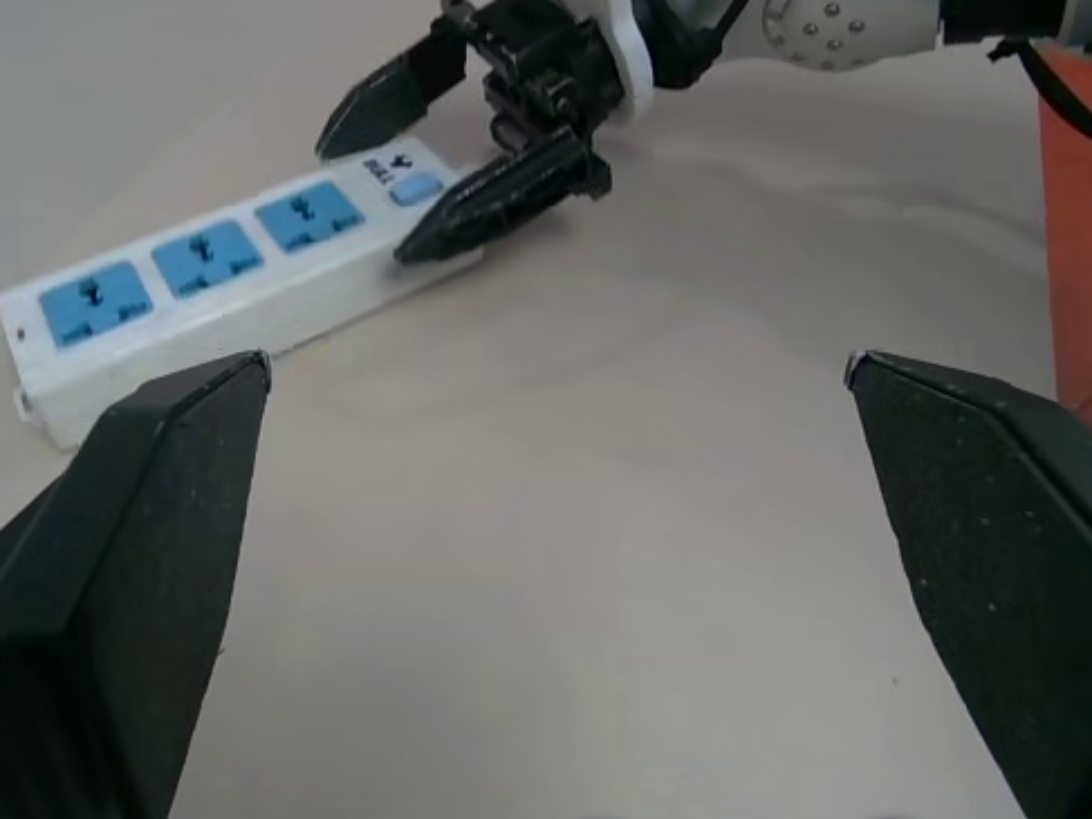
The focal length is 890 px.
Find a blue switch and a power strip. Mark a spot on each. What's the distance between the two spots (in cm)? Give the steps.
Blue switch: pixel (415, 189), depth ≈ 35.4 cm
Power strip: pixel (281, 268), depth ≈ 32.9 cm
Difference across the image ≈ 5.8 cm
Depth difference = 35.4 − 32.9 = 2.5 cm
Total distance = √(difference across the image² + depth difference²) = √(5.8² + 2.5²) = 6.3 cm
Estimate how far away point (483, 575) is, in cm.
26.7
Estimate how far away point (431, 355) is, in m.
0.332
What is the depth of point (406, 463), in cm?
29.8
